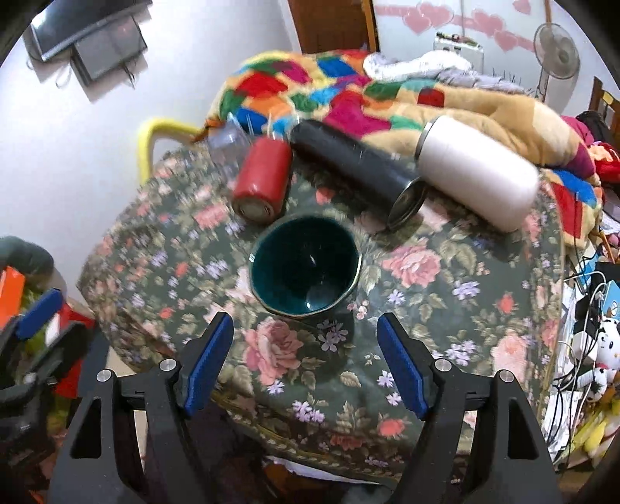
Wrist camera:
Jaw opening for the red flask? 5.9 centimeters
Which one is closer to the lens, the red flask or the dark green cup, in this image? the dark green cup
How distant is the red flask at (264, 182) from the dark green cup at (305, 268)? 11.5 centimeters
